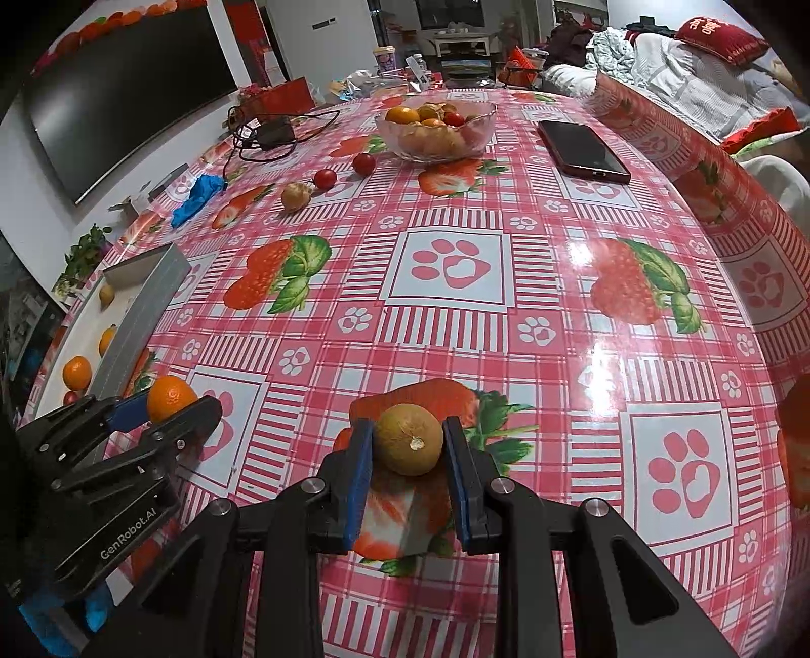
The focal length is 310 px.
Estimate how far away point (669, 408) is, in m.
0.110
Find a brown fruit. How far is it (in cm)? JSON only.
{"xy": [409, 437], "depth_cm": 10.1}
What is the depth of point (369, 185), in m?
0.260
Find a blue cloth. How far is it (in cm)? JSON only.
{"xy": [206, 186], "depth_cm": 34.6}
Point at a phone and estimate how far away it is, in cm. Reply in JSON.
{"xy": [577, 149], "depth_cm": 24.2}
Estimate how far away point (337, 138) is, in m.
0.370
